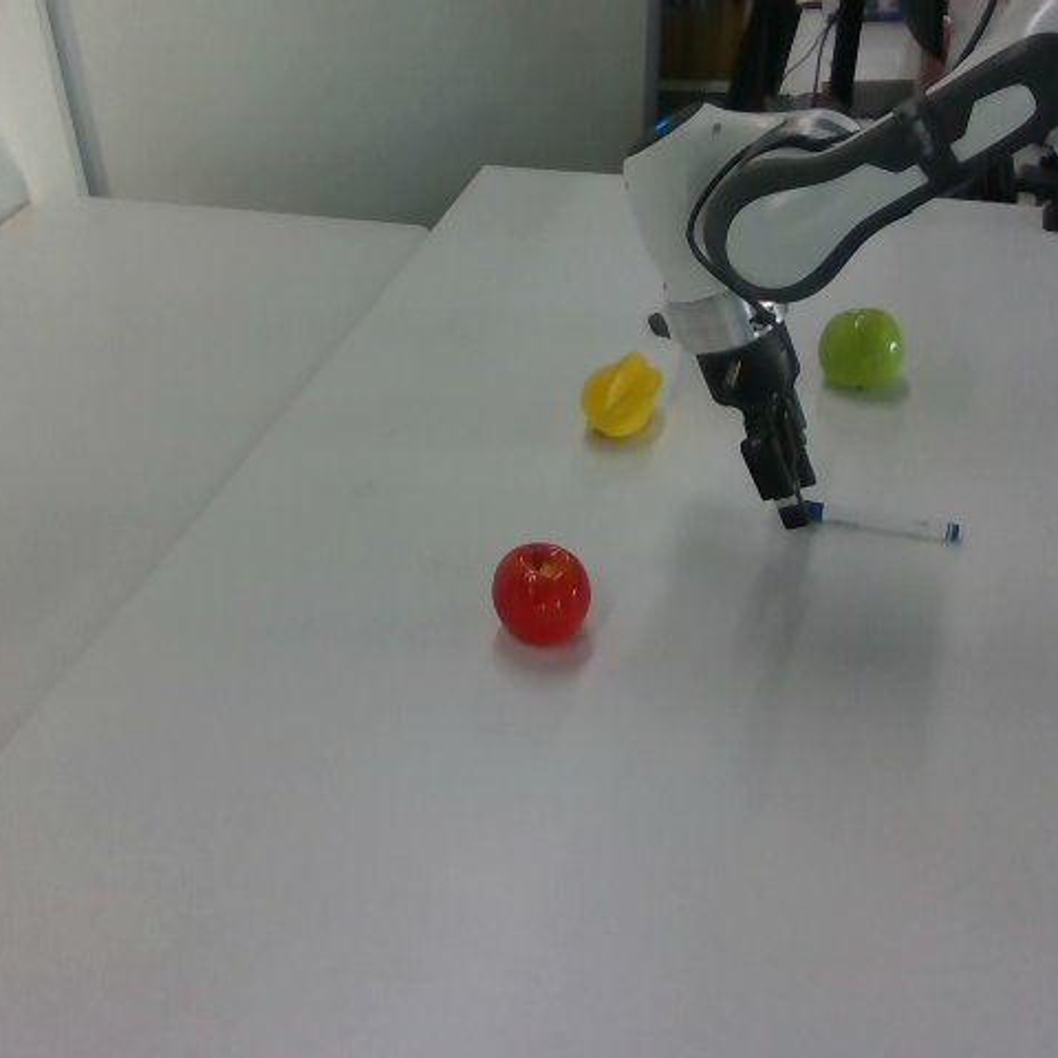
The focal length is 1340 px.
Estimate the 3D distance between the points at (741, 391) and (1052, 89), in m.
0.329
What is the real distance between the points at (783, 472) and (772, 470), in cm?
0.9
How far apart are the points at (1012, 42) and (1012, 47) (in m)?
0.004
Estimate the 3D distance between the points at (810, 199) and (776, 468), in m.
0.254
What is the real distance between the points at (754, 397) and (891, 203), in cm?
23.1
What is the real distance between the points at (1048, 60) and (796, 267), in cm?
19.1
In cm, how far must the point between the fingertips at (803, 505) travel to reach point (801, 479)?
3.3
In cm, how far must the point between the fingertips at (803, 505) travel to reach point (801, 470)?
3.6
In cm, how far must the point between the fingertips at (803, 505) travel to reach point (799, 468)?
3.7
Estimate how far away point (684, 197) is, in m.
1.008
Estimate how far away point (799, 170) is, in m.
0.895
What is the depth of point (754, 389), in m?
1.080
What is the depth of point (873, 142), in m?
0.869
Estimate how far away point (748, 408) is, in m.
1.090
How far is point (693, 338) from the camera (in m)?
1.075
